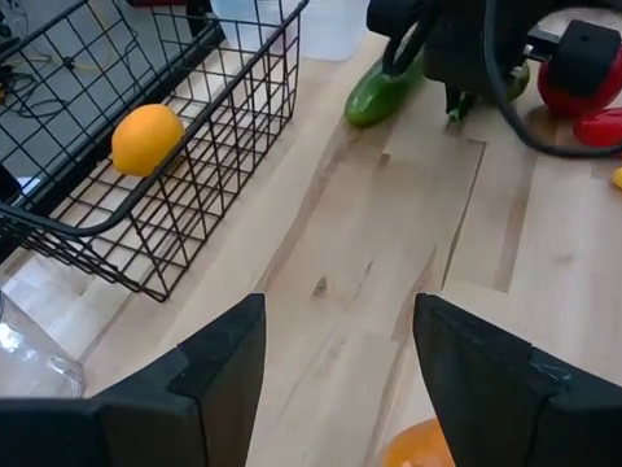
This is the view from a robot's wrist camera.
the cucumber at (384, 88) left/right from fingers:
6.8 cm right
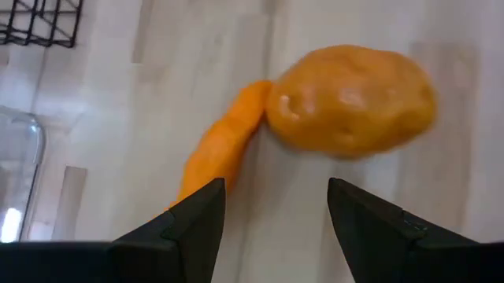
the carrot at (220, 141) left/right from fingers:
3.2 cm left
